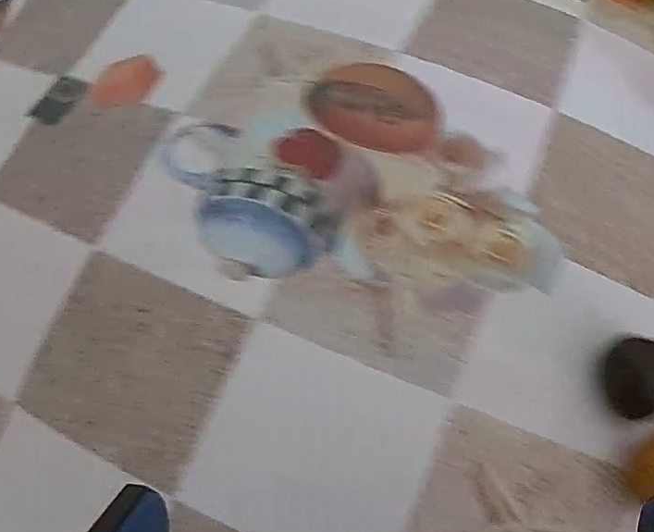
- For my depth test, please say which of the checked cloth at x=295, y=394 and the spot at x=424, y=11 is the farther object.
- The more distant is the spot at x=424, y=11.
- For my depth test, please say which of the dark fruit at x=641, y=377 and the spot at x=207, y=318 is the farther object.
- The more distant is the spot at x=207, y=318.
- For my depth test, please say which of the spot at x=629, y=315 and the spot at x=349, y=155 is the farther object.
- The more distant is the spot at x=349, y=155.
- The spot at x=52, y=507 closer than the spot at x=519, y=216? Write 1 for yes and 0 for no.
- 1
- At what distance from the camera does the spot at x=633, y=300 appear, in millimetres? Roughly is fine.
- Depth: 178 millimeters.
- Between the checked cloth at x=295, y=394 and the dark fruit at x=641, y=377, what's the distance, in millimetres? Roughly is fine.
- Looks like 107 millimeters.
